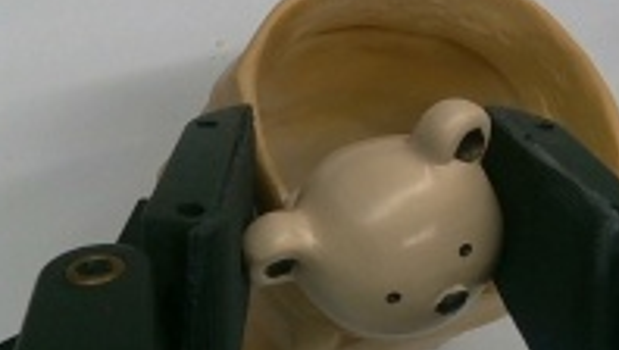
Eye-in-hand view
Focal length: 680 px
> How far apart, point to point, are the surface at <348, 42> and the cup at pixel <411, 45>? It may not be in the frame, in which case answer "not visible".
1.6 centimeters
